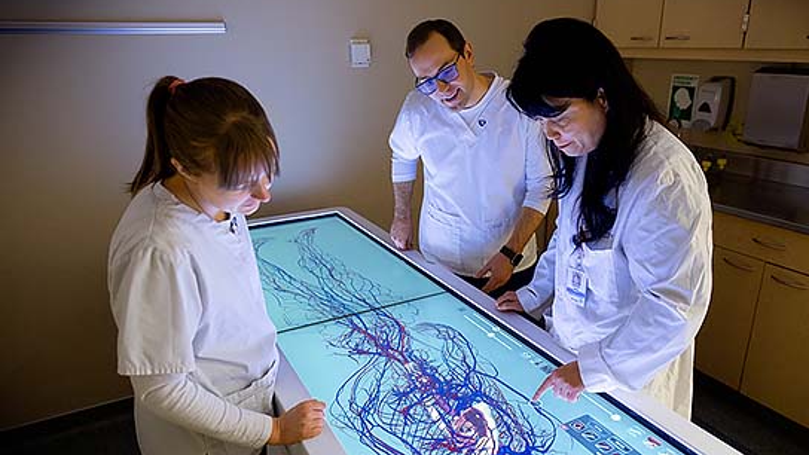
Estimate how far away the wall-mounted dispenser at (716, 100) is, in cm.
273.0
